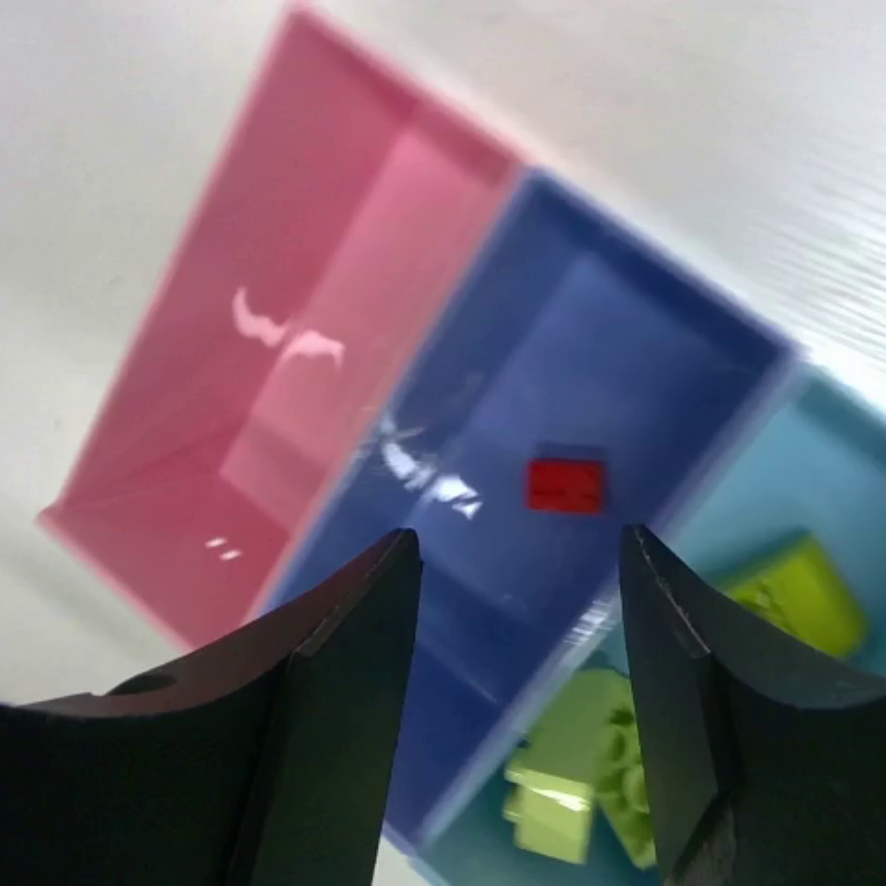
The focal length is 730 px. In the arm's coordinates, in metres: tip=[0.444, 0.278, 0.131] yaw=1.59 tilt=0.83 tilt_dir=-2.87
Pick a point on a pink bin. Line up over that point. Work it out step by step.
Pink bin: pixel (353, 198)
Where the gripper would land: (601, 487)
Error right in the picture: about -0.081 m
Error up in the picture: about 0.096 m
Picture right, in the arm's axes = (cos(yaw), sin(yaw)) = (cos(1.59), sin(1.59)) = (-0.019, 1.000)
Picture up, in the arm's axes = (-sin(yaw), cos(yaw)) = (-1.000, -0.019)
Move = error right * picture right + error up * picture up = -0.081 * (-0.019, 1.000) + 0.096 * (-1.000, -0.019) = (-0.094, -0.083) m
Target = tip + move = (0.444, 0.278) + (-0.094, -0.083) = (0.350, 0.195) m
Length of the move = sqrt((-0.094)^2 + (-0.083)^2) = 0.125 m
Lined up already (within 0.02 m)? 0.125 >= 0.02, so no
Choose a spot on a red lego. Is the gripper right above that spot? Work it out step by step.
Red lego: pixel (563, 484)
Where the gripper would land: (601, 487)
Error right in the picture: about -0.012 m
Error up in the picture: about 0.000 m
Picture right, in the arm's axes = (cos(yaw), sin(yaw)) = (cos(1.59), sin(1.59)) = (-0.019, 1.000)
Picture up, in the arm's axes = (-sin(yaw), cos(yaw)) = (-1.000, -0.019)
Move = error right * picture right + error up * picture up = -0.012 * (-0.019, 1.000) + 0.000 * (-1.000, -0.019) = (0.000, -0.012) m
Target = tip + move = (0.444, 0.278) + (0.000, -0.012) = (0.444, 0.266) m
Length of the move = sqrt(0.000^2 + (-0.012)^2) = 0.012 m
Lined up (within 0.02 m)? 0.012 < 0.02, so yes
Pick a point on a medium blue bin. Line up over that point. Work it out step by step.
Medium blue bin: pixel (574, 346)
Where the gripper would land: (601, 487)
Error right in the picture: about -0.009 m
Error up in the picture: about 0.045 m
Picture right, in the arm's axes = (cos(yaw), sin(yaw)) = (cos(1.59), sin(1.59)) = (-0.019, 1.000)
Picture up, in the arm's axes = (-sin(yaw), cos(yaw)) = (-1.000, -0.019)
Move = error right * picture right + error up * picture up = -0.009 * (-0.019, 1.000) + 0.045 * (-1.000, -0.019) = (-0.045, -0.010) m
Target = tip + move = (0.444, 0.278) + (-0.045, -0.010) = (0.399, 0.268) m
Length of the move = sqrt((-0.045)^2 + (-0.010)^2) = 0.046 m
Lined up already (within 0.02 m)? 0.046 >= 0.02, so no
